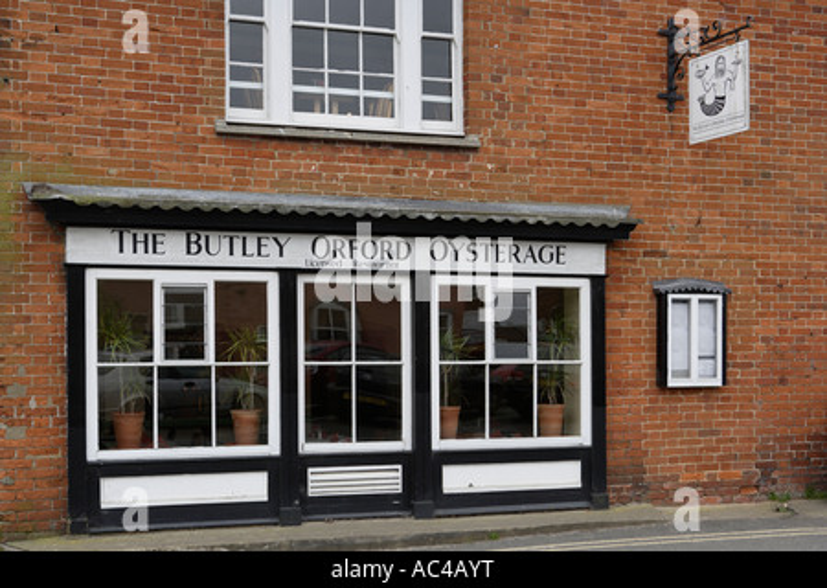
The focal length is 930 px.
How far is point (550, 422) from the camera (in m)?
9.28
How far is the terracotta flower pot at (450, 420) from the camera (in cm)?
900.8
